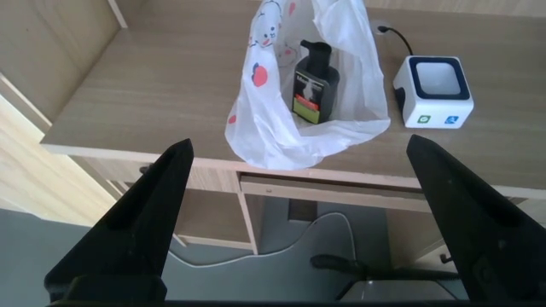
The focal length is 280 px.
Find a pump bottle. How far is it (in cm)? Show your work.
Location: (311, 81)
Edge pixels: (294, 78), (337, 87)
Size in the image = √((337 − 294)² + (87 − 78)²) = 44 px
True size ≈ 6.7 cm
Distance from the camera = focal length × true size ÷ size in the image = 280 × 6.7 ÷ 44 = 42.6 cm
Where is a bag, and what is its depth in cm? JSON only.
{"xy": [273, 128], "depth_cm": 36.6}
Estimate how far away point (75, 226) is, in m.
1.15
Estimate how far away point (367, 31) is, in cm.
45.7
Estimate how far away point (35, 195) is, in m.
0.85
